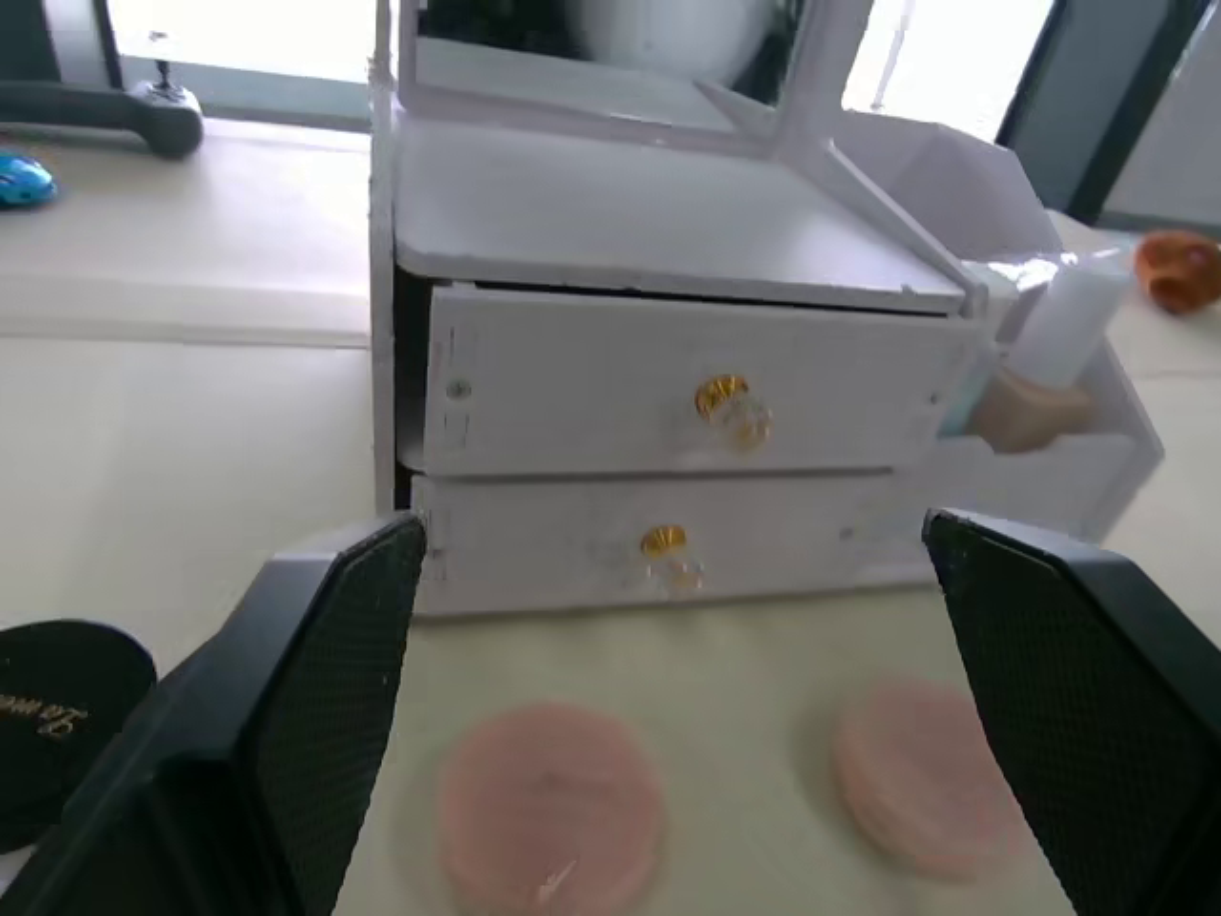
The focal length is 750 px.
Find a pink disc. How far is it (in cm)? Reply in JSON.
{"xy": [554, 819], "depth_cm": 18.1}
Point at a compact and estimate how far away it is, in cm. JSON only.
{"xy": [73, 676], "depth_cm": 17.0}
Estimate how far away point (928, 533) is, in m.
0.101
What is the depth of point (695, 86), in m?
0.283
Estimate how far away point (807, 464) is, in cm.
22.1
